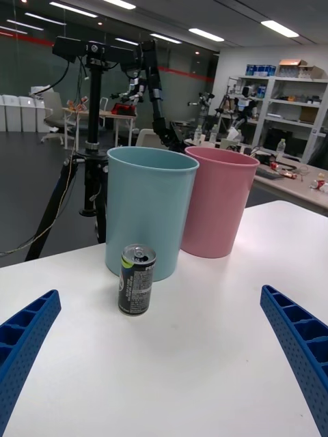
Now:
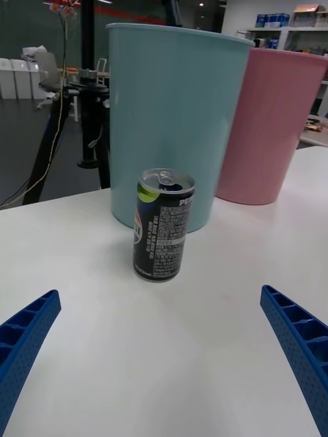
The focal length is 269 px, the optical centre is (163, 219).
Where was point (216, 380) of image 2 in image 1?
[159, 375]
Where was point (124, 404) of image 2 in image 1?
[106, 385]
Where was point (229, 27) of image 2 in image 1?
[222, 74]
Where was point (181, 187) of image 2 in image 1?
[147, 258]
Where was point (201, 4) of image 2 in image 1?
[197, 52]
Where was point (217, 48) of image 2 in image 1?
[171, 176]
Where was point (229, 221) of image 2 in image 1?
[190, 271]
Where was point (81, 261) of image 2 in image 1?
[84, 301]
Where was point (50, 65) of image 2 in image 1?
[55, 104]
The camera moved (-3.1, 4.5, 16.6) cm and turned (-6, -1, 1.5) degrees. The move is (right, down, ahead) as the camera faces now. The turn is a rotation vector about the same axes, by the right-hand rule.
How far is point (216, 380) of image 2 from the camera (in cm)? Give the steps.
In image 1: (159, 375)
Lens distortion: small
Corrected for the turn = (159, 375) rotated by (6, 1, -1.5) degrees = (167, 339)
Parallax in x = 167 - 216 = -49 px
Pixels from centre = 167 - 163 = 4 px
Depth = (focal length * move right - pixels from centre * move ahead) / parallax = (269 * (-3.1) - 4 * 16.6) / (-49) = (-833.9 - 66.4) / (-49) = -900.3 / (-49) = 18.4 cm
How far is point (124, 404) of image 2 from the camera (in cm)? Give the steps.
In image 1: (106, 385)
Lens distortion: small
Corrected for the turn = (106, 385) rotated by (6, 1, -1.5) degrees = (118, 349)
Parallax in y = 349 - 404 = -55 px
Pixels from centre = 349 - 219 = 130 px
Depth = (focal length * move down - pixels from centre * move ahead) / parallax = (269 * 4.5 - 130 * 16.6) / (-55) = (1210.5 - 2158) / (-55) = -947.5 / (-55) = 17.2 cm
